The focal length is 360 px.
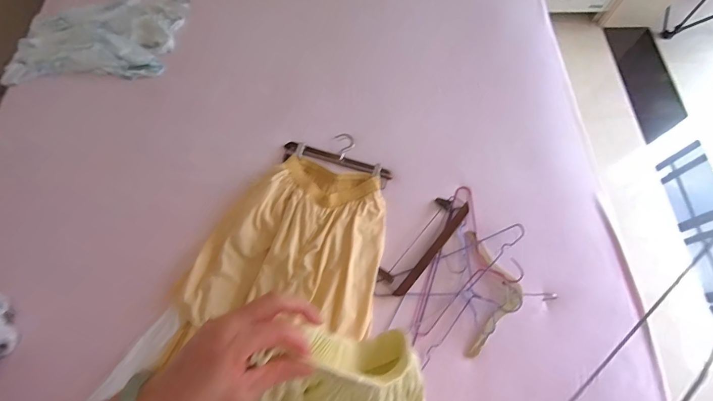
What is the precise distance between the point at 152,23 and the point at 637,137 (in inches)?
75.91

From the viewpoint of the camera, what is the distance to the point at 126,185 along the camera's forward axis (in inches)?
56.00

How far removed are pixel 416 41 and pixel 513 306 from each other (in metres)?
0.909

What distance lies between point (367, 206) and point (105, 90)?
3.441 feet

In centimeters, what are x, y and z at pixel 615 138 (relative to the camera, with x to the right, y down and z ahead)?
(113.6, -27.1, 155.9)

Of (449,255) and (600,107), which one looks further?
(600,107)

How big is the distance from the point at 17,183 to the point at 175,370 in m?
1.300

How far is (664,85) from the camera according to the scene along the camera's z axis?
1.803m

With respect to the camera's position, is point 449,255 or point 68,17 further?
point 68,17

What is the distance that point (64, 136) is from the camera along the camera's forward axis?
122.8 cm

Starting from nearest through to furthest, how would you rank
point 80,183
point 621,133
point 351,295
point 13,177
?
1. point 351,295
2. point 13,177
3. point 80,183
4. point 621,133

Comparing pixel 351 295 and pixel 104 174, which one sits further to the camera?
pixel 104 174

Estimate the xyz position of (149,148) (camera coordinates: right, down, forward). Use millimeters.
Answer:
(-833, -210, 1430)

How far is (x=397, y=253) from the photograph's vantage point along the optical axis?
2.961 ft

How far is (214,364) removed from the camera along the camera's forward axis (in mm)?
258

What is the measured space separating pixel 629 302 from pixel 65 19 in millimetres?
1841

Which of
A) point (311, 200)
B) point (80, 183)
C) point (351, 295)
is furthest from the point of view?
point (80, 183)

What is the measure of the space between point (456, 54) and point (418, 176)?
0.524 metres

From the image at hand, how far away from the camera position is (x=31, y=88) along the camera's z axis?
1123mm

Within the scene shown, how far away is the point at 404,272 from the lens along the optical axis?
0.880m

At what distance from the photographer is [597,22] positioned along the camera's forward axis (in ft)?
5.861

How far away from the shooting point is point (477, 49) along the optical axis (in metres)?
1.244

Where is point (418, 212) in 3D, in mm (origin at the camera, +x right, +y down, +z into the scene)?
(165, 33, 951)
